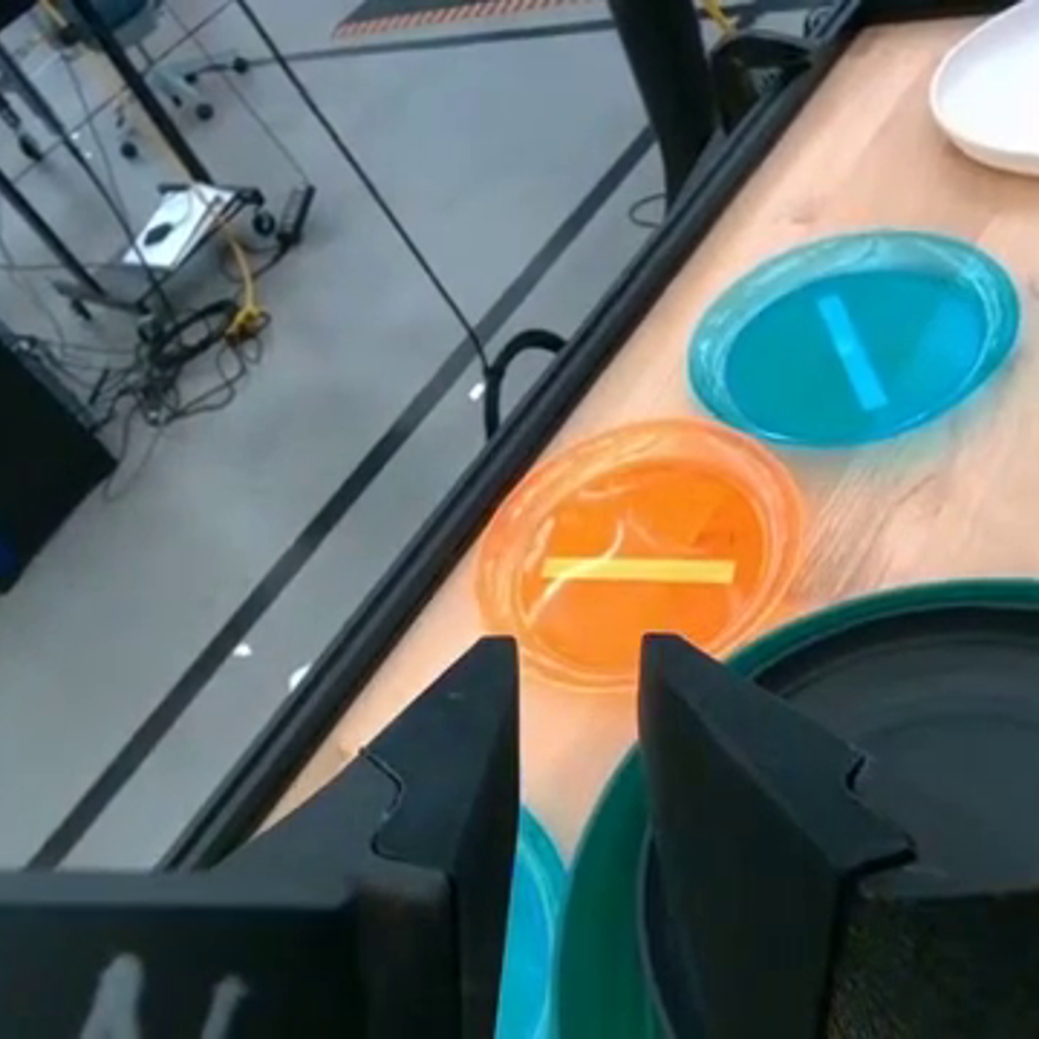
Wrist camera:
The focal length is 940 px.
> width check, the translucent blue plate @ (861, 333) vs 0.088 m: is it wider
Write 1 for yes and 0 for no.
1
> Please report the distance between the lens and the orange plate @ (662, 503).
47 cm
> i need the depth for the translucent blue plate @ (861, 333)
49 cm
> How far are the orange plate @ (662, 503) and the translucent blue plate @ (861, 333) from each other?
14 cm
